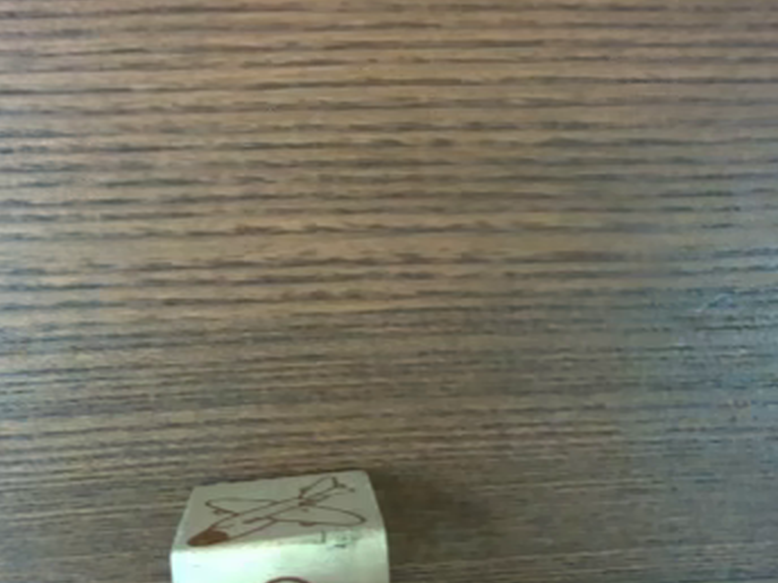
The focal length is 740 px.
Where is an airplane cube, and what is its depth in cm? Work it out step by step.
Pixel: (281, 547)
Edges: (173, 575), (384, 546)
Size in pixels = sqrt((384 - 173)^2 + (575 - 546)^2) = 213 px
Physical size ≈ 2.9 cm
Distance from the camera = focal length * physical size / size in pixels = 740 * 2.9 / 213 = 10.1 cm
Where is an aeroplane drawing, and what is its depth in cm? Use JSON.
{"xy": [249, 514], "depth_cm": 11.3}
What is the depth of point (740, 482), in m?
0.143
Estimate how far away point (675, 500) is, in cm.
14.2
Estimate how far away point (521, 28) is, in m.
0.123
